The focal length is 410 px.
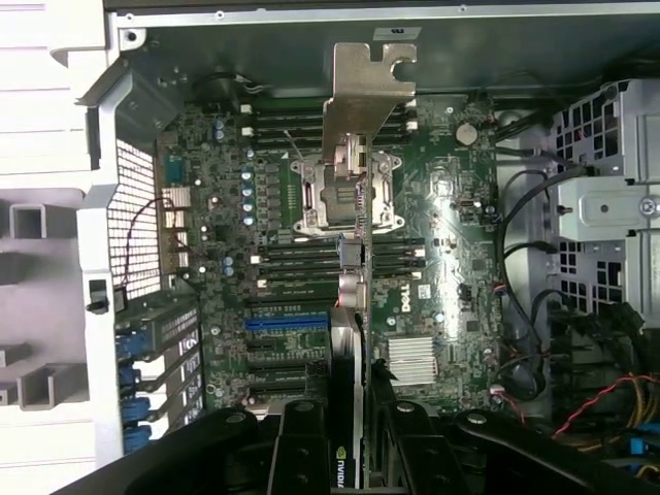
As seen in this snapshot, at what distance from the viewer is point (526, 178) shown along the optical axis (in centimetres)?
39.0

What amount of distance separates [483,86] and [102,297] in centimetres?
35.2

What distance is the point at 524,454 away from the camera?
86mm

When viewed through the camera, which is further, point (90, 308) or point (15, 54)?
point (15, 54)

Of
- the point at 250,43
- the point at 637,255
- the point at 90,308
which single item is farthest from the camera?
the point at 637,255

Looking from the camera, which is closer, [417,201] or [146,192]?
[146,192]

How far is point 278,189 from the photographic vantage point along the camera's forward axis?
375 mm

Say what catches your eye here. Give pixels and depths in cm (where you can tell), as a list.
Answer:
- gpu (353,299)
- CPU socket (340,190): 37.5 cm

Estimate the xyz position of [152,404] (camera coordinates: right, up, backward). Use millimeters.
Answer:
(-118, -102, -270)

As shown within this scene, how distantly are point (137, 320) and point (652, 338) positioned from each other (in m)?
0.374

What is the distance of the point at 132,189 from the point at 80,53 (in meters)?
0.095

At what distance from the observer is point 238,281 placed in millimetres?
377

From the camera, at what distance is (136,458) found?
0.081 m

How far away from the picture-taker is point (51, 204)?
384 mm

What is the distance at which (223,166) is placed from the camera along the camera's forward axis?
374 mm

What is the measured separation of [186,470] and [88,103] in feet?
0.754

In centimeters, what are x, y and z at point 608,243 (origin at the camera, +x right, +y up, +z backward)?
(22.6, 0.7, -32.4)

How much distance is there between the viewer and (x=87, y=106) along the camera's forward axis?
0.237 meters
